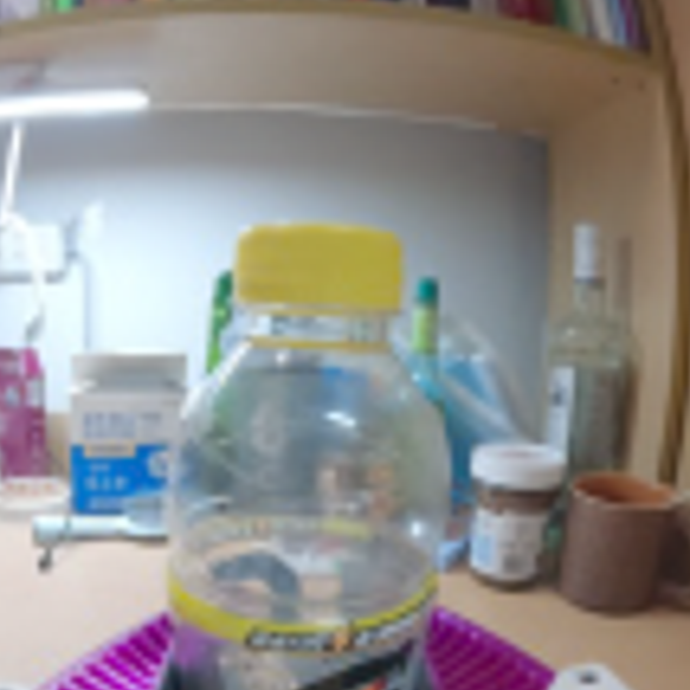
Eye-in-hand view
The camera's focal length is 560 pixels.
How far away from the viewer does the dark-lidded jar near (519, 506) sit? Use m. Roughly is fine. Approximately 0.42 m.
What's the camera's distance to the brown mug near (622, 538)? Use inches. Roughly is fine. Around 15 in.
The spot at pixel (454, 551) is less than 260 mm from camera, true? no
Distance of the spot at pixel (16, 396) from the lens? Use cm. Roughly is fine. The spot at pixel (16, 396) sits about 56 cm away.
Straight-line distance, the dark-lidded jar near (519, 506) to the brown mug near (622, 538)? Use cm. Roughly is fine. 9 cm or so.
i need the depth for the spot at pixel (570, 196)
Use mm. It's about 653 mm away.
